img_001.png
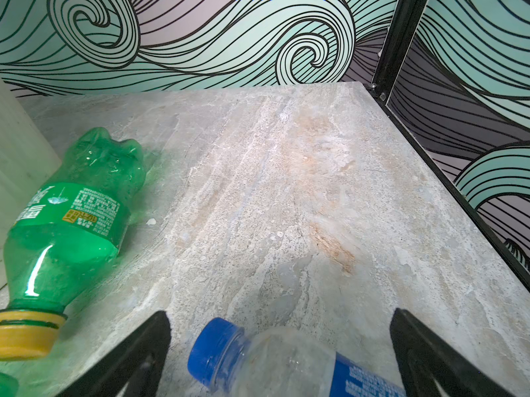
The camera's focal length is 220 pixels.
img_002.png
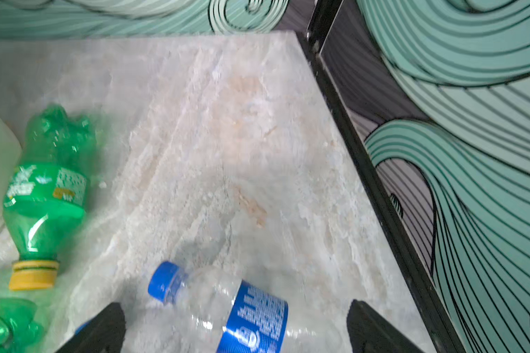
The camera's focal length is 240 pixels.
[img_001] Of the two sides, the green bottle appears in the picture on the left.
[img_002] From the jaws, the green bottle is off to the left as seen in the photo.
